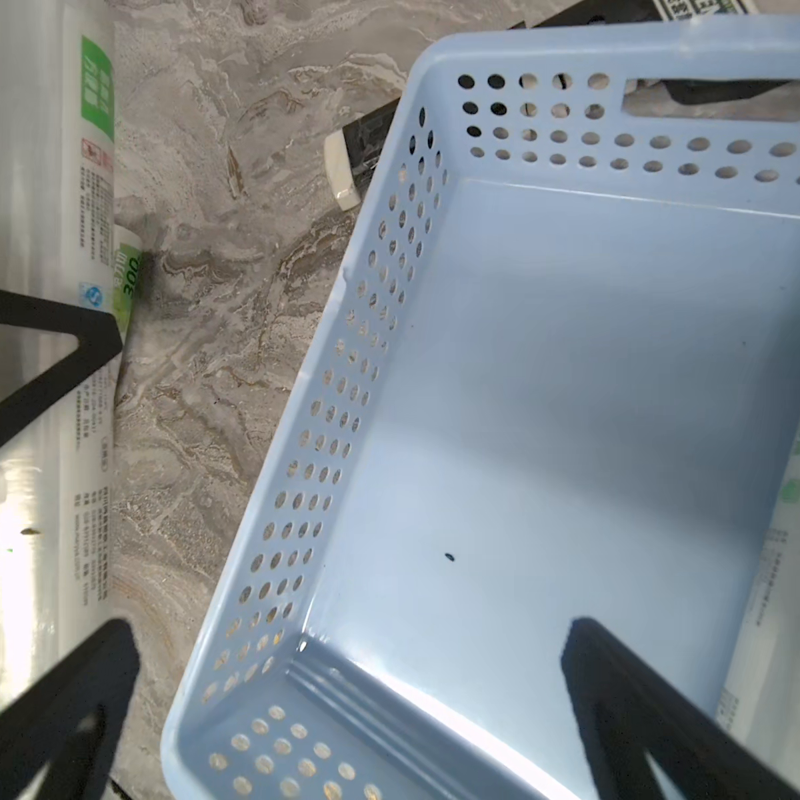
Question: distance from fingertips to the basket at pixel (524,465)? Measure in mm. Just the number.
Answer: 167

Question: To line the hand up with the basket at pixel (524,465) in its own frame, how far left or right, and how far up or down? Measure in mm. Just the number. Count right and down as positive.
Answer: [86, 49]

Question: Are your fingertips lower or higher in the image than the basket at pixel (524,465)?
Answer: lower

